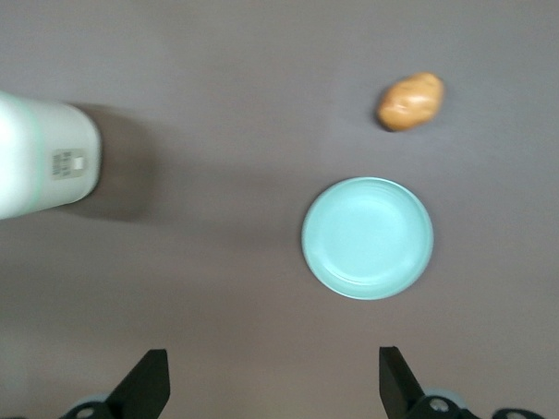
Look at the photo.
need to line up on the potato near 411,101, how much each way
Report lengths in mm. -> 160 right; 173 up
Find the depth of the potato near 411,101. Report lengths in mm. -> 482
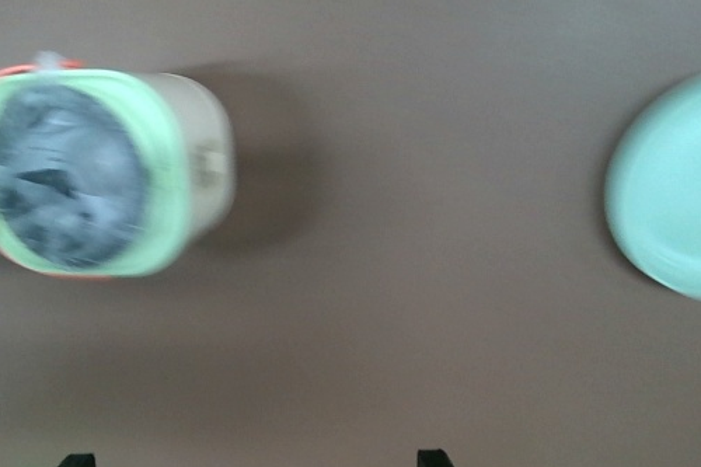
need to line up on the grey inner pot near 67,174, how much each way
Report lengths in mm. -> 160 left; 84 up
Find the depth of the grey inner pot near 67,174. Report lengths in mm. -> 396
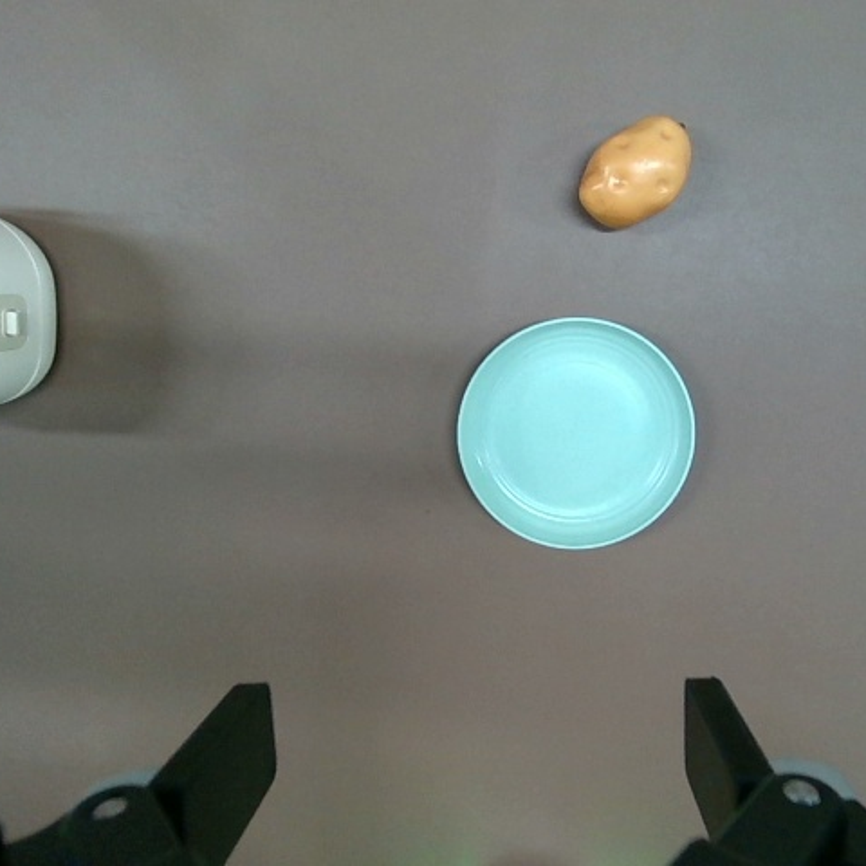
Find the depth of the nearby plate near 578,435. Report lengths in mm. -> 592
